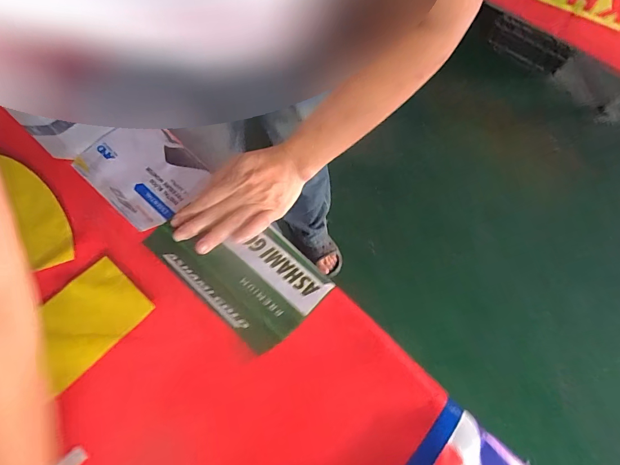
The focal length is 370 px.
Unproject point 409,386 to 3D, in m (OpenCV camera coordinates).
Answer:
(0.086, 0.134, 0.322)

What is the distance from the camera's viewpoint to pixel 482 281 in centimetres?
180.0

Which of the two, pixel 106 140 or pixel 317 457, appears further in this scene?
pixel 106 140

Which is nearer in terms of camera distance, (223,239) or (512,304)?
(223,239)

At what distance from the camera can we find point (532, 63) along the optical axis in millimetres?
1601

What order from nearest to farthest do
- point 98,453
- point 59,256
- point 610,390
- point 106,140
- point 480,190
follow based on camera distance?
point 98,453 → point 59,256 → point 106,140 → point 610,390 → point 480,190

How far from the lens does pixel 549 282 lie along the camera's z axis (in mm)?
1601

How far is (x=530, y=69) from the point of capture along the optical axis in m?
1.626

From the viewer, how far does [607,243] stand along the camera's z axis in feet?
4.588

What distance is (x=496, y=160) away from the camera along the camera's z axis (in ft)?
5.915

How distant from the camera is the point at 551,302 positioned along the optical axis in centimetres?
159.8

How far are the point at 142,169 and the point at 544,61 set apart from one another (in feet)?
5.746

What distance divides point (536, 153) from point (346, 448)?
1.733 meters

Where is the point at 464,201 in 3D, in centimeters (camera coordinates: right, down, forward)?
(80.4, -16.1, 193.2)

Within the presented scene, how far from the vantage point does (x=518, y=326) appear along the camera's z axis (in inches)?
62.32

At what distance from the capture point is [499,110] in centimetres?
175.3

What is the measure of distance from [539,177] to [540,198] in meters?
0.092

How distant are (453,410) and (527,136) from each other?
1701mm

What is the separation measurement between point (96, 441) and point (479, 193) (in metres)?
1.916

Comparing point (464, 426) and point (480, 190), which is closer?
point (464, 426)

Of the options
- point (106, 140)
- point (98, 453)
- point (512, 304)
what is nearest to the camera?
point (98, 453)

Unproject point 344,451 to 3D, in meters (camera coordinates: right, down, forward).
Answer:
(0.028, 0.177, 0.301)

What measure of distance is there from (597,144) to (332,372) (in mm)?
1565
